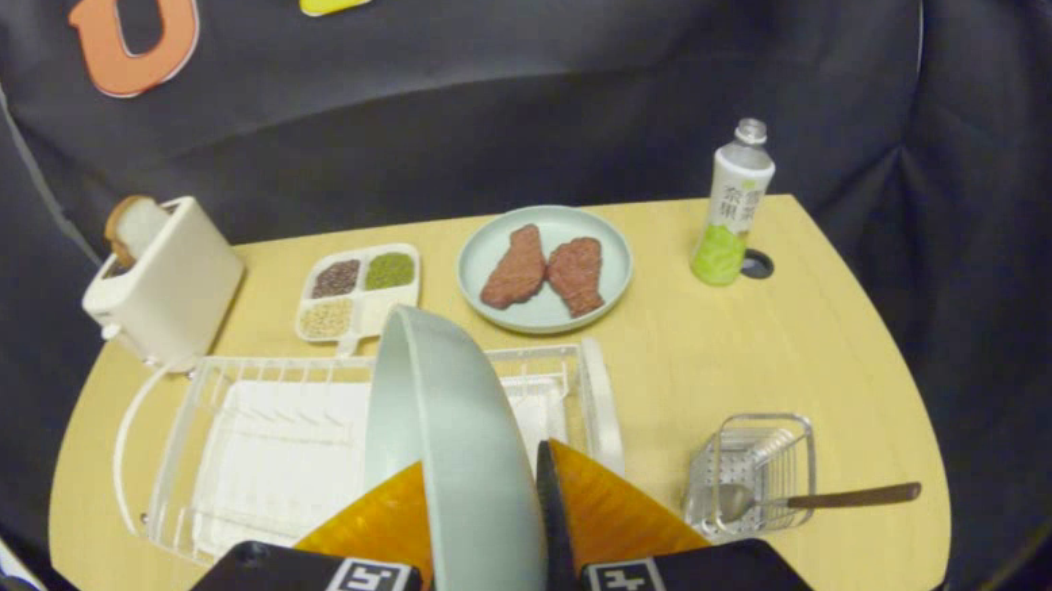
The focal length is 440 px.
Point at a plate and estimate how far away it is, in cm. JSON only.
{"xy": [540, 315], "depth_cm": 46.5}
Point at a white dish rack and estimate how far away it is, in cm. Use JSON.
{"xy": [257, 478], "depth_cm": 33.0}
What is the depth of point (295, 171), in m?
0.629
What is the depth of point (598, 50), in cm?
51.7
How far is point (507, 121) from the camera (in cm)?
59.6
